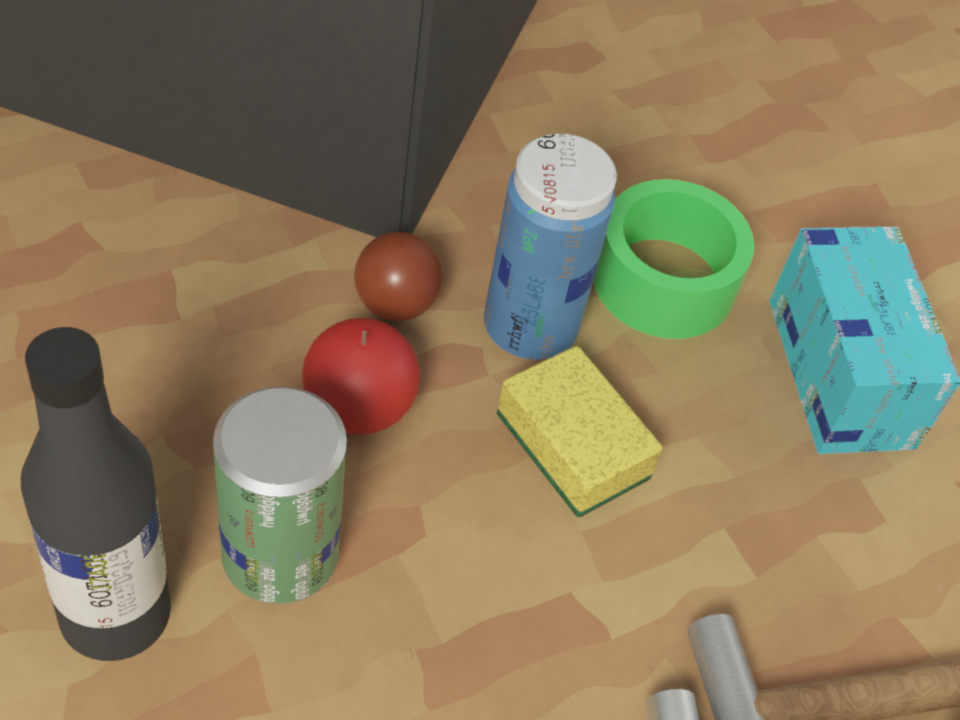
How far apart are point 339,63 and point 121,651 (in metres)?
0.362

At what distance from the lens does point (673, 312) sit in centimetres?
89.8

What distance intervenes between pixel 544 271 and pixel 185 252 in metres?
0.252

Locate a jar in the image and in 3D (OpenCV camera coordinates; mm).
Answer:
(549, 245), at (40, -66, 802)

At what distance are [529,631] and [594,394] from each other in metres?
0.150

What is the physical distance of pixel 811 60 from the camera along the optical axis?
110.9cm

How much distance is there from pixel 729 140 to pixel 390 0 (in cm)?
35.1

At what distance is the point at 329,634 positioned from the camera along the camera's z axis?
0.765m

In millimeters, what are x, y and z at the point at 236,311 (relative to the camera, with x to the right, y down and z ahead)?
(-156, -31, 891)

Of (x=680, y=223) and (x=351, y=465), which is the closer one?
(x=351, y=465)

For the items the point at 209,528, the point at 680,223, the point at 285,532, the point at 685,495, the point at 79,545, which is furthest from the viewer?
the point at 680,223

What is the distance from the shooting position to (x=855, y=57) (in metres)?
1.118

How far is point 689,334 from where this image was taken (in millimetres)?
919

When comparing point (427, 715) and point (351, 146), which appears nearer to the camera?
point (427, 715)

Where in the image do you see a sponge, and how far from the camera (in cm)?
[578,430], 82.2 cm

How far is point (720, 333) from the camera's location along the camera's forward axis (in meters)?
0.927

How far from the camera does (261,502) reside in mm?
683

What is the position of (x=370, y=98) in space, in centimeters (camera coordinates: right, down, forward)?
(-6.7, -15.9, 84.8)

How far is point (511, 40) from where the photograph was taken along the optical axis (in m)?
1.062
